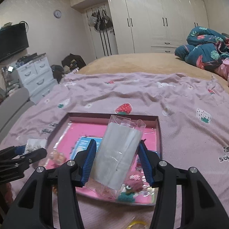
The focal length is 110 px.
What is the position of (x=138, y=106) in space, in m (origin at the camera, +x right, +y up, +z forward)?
(0.084, 0.030, 0.379)

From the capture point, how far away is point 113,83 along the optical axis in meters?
0.53

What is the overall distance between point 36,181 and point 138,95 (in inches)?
15.88

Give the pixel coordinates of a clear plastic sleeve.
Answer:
(118,155)

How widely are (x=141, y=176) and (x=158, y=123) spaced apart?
0.492 feet

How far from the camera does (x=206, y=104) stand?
0.993ft

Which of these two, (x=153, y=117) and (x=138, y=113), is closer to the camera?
(x=153, y=117)

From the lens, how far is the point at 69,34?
6.294 ft

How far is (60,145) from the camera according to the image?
0.967 feet

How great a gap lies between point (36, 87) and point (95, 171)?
59.38 inches

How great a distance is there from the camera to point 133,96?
1.356 feet

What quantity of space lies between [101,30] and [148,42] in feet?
4.83

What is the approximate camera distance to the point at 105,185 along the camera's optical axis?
0.304 ft

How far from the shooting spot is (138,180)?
6.59 inches

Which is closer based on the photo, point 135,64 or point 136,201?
point 136,201

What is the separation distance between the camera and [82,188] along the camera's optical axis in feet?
0.61

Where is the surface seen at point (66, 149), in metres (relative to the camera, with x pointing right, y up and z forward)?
(-0.140, -0.101, 0.280)

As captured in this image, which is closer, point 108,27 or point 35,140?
point 35,140
